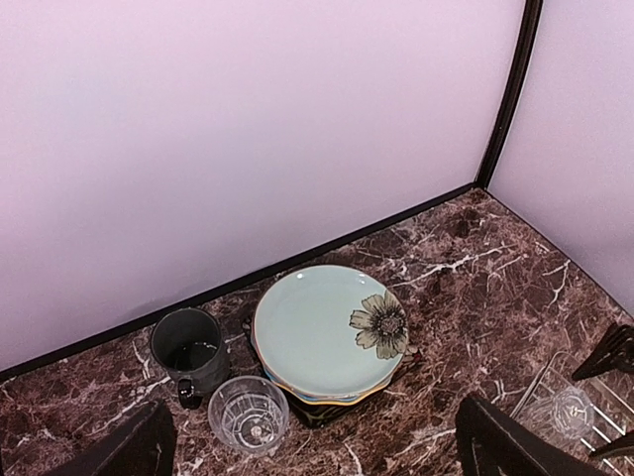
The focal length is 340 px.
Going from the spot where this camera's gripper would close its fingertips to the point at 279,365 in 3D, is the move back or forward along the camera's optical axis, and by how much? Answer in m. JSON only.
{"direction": "forward", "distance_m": 0.281}

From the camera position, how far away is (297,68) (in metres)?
0.396

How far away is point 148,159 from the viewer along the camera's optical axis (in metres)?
0.367

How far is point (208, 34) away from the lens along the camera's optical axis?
313mm

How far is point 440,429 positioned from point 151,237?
18.29 inches

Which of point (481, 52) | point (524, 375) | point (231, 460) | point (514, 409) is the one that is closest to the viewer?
point (231, 460)

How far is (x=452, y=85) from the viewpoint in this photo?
56.0 centimetres

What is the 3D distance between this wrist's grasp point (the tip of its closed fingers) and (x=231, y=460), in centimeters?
34.3

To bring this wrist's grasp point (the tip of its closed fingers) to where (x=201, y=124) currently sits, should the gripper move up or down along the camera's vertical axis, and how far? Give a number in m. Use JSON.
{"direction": "up", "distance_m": 0.191}

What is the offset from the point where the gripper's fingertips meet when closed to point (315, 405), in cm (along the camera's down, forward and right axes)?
(14.5, 28.4, 0.6)

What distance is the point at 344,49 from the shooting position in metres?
0.409

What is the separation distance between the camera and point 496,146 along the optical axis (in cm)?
74.7

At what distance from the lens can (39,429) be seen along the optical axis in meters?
0.327

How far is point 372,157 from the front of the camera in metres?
0.568

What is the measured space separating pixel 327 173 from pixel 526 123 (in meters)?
0.538

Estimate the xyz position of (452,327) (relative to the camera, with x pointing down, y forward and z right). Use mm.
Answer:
(138, 490, 225)

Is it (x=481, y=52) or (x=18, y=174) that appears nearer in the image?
(x=18, y=174)

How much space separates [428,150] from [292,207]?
0.311 m

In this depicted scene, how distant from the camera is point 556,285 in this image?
1.805 feet

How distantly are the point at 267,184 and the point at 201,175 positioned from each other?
0.105m

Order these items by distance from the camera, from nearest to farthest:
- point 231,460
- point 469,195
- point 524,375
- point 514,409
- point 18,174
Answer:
point 18,174 < point 231,460 < point 514,409 < point 524,375 < point 469,195

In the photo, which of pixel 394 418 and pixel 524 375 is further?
pixel 524 375

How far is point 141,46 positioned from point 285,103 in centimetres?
20.0

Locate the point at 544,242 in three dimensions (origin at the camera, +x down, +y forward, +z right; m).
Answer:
(0.007, 0.639, 0.530)

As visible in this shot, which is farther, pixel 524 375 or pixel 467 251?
pixel 467 251

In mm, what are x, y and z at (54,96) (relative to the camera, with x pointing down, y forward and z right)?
(-146, 260, -260)

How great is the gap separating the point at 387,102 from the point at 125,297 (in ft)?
1.683
